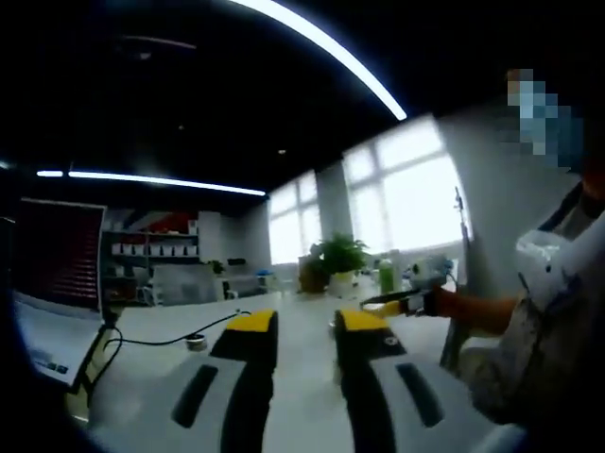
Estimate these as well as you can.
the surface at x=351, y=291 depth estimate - 1.09 m
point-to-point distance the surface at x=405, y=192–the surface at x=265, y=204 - 3.58 m
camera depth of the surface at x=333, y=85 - 2.03 m
